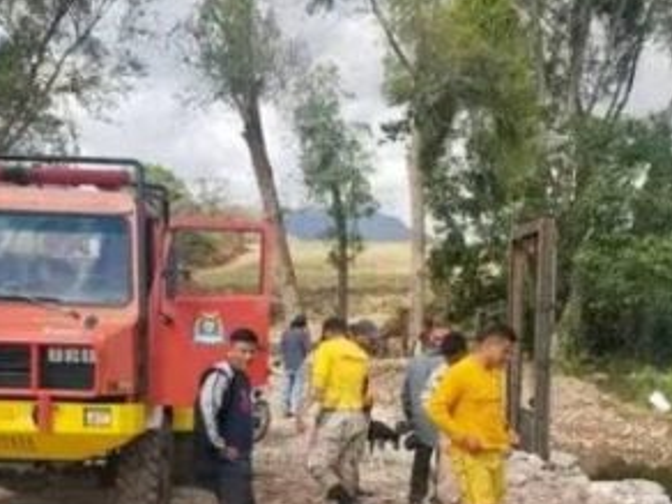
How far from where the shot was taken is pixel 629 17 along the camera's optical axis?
3988 cm

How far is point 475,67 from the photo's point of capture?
33.9 meters

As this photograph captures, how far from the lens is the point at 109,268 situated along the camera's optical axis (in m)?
10.8

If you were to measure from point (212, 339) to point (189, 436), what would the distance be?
1630 millimetres

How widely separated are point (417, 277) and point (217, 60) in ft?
22.7

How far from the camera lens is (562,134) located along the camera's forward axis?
38.2 m

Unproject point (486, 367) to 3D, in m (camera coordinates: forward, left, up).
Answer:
(9.67, -0.93, -0.71)

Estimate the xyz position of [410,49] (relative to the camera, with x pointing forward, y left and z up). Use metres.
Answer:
(34.06, -1.63, 4.41)

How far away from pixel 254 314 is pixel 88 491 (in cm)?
282

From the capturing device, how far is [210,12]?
31.3 m

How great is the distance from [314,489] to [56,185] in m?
3.85

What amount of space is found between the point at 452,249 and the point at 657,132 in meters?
5.81

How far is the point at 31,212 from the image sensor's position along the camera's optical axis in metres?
10.8

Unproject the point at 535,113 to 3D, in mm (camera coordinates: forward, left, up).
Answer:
(35913, -4566, 3168)

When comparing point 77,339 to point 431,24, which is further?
point 431,24

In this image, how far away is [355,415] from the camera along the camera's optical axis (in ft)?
37.5

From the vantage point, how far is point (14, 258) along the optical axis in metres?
10.8

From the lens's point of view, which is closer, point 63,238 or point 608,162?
point 63,238

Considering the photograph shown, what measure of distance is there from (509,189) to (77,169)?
84.3 feet

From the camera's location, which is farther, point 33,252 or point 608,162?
point 608,162

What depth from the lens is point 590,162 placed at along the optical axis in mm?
37732
